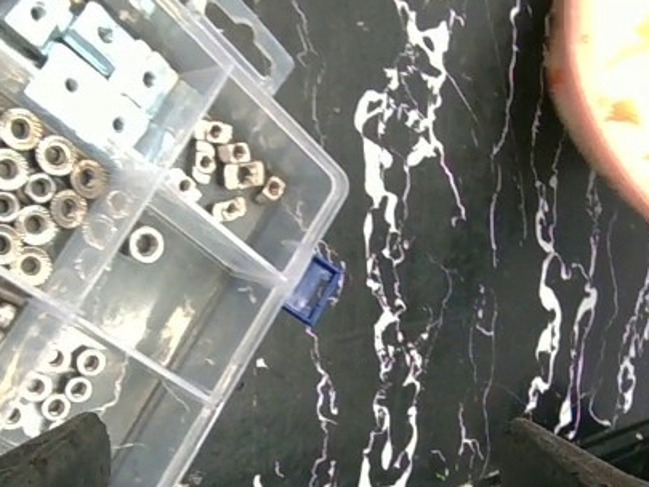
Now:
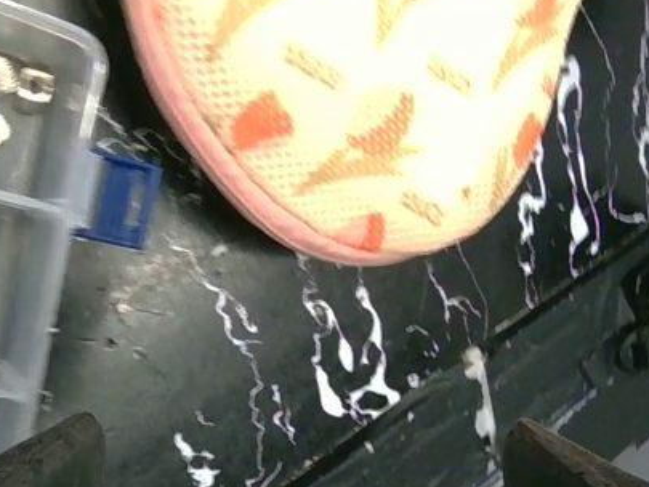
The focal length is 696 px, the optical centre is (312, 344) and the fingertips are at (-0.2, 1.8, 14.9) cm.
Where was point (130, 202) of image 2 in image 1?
[314, 291]
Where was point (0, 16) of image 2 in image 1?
[284, 138]
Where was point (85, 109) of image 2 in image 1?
[316, 218]
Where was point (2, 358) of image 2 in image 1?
[178, 370]
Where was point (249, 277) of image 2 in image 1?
[346, 372]
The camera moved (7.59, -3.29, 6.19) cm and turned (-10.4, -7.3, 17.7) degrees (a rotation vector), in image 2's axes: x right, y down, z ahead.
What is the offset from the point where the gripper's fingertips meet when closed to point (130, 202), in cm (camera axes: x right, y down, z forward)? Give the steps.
Match in image 1: (314, 291)
Lens distortion: small
Corrected for the turn = (314, 291) rotated by (10.4, 7.3, -17.7) degrees = (367, 150)
Disparity in x = 367 - 130 = 237 px
Pixels from centre = 367 - 312 = 55 px
Depth = (focal length * move right - pixels from centre * move ahead) / disparity = (696 * 7.59 - 55 * 6.19) / 237 = (5282.64 - 340.45) / 237 = 4942.19 / 237 = 20.9 cm
Right of the camera = (x - centre x) * depth / focal length = (130 - 312) * 20.9 / 696 = -5.5 cm
Down from the camera = (y - centre y) * depth / focal length = (202 - 344) * 20.9 / 696 = -4.3 cm
From the fingertips = (right, down, depth) - fingertips = (-5.5, -4.3, 20.9) - (-0.2, 1.8, 14.9) = (-5.3, -6.1, 6.0) cm
Is that point where the fingertips would close? no
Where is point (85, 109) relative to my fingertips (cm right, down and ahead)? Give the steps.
Match in image 1: (316, 218)
Lens distortion: small
Corrected for the turn = (316, 218) rotated by (10.4, 7.3, -17.7) degrees = (345, 73)
Disparity in x = 345 - 85 = 260 px
Pixels from centre = 345 - 312 = 33 px
Depth = (focal length * move right - pixels from centre * move ahead) / disparity = (696 * 7.59 - 33 * 6.19) / 260 = (5282.64 - 204.27) / 260 = 5078.37 / 260 = 19.5 cm
Right of the camera = (x - centre x) * depth / focal length = (85 - 312) * 19.5 / 696 = -6.4 cm
Down from the camera = (y - centre y) * depth / focal length = (109 - 344) * 19.5 / 696 = -6.6 cm
From the fingertips = (right, down, depth) - fingertips = (-6.4, -6.6, 19.5) - (-0.2, 1.8, 14.9) = (-6.2, -8.4, 4.6) cm
Is that point where the fingertips would close? no
